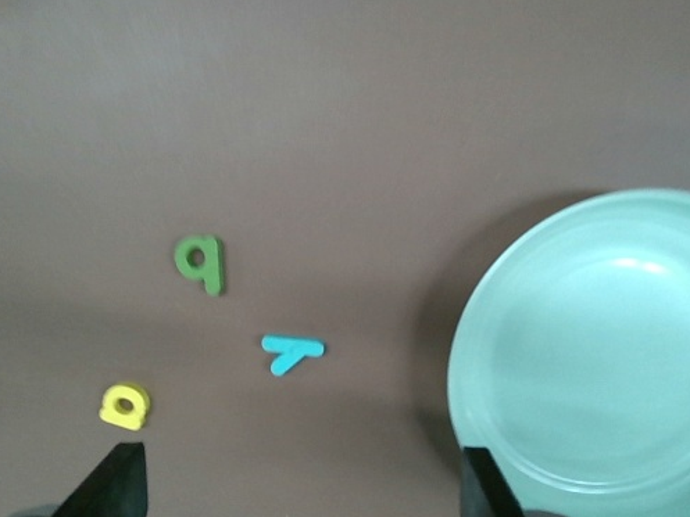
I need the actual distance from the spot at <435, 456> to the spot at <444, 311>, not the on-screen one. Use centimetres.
9.0 centimeters.

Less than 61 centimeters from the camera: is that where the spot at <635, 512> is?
Yes.

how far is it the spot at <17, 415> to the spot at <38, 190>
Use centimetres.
13.6 centimeters.

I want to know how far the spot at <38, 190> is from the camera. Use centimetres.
30.1 centimeters.

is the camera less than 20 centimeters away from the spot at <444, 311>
No.

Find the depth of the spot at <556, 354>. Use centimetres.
30.6 centimeters.

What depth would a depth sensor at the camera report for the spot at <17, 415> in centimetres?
31.8 centimeters.

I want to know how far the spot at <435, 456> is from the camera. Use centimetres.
32.1 centimeters.

